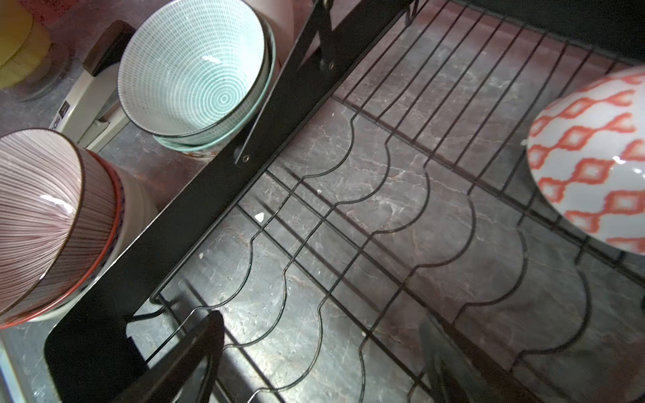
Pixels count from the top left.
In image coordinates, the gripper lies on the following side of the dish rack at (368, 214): left.
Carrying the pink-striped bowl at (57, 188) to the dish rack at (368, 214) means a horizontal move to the right in the frame.
